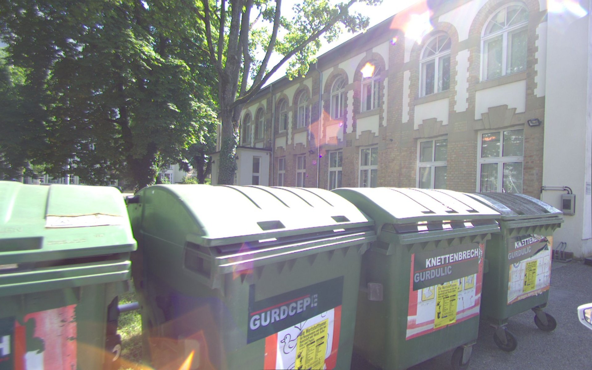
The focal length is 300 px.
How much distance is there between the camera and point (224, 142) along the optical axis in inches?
421

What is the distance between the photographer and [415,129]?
1076 centimetres

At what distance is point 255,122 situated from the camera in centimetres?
2160

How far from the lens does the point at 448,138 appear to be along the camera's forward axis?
976 centimetres

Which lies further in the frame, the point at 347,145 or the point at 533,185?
the point at 347,145

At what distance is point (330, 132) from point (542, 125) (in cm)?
849

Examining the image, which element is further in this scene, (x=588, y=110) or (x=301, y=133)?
(x=301, y=133)

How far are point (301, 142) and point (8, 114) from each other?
39.3ft

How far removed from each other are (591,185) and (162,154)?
14.6 metres

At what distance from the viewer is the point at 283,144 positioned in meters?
18.2

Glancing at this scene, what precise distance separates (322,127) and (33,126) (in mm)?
12967

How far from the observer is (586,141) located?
7.28 meters

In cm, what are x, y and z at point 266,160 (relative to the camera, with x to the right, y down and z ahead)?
(-205, -163, 1948)

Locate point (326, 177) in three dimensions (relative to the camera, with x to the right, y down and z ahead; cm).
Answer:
(143, -47, 1521)

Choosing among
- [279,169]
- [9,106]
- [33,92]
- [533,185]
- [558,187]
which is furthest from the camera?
[279,169]

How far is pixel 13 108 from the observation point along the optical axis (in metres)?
11.4

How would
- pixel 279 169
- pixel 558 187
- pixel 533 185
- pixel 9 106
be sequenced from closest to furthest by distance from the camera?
pixel 558 187 → pixel 533 185 → pixel 9 106 → pixel 279 169

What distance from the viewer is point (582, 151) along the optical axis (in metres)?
7.13

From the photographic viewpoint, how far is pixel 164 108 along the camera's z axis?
13331 millimetres

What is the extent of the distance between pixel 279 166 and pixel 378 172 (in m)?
8.60

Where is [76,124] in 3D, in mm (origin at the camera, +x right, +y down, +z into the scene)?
(-9800, -2681, 13421)

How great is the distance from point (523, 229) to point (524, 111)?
6.74m

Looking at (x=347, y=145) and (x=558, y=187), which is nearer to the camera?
(x=558, y=187)
